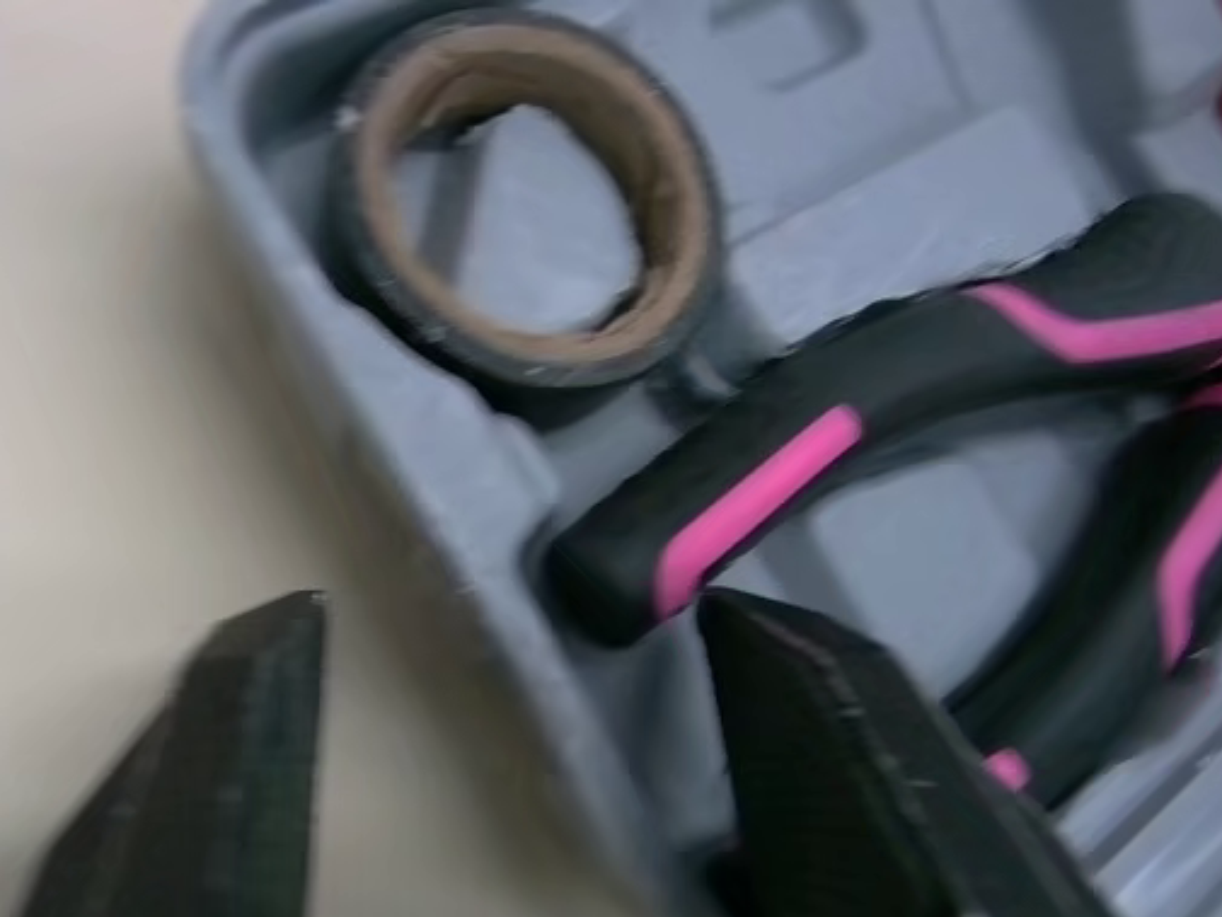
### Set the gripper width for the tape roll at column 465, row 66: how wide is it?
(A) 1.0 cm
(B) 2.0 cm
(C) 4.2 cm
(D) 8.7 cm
(C)

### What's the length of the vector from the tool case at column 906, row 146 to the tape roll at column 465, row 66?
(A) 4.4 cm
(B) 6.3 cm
(B)

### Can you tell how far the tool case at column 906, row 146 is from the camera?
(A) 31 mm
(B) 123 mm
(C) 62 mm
(B)

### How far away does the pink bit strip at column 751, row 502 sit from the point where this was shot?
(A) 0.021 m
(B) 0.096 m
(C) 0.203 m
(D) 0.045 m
(B)

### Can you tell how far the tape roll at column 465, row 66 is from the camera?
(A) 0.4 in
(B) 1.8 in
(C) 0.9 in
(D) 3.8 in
(D)

